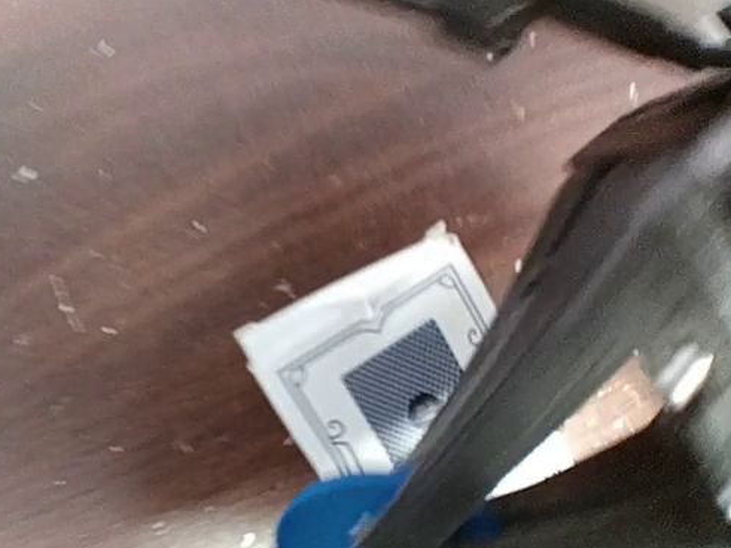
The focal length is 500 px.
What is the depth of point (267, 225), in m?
0.14
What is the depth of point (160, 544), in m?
0.14
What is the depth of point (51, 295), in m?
0.13
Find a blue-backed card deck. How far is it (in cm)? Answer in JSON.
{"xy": [358, 362], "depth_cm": 12.6}
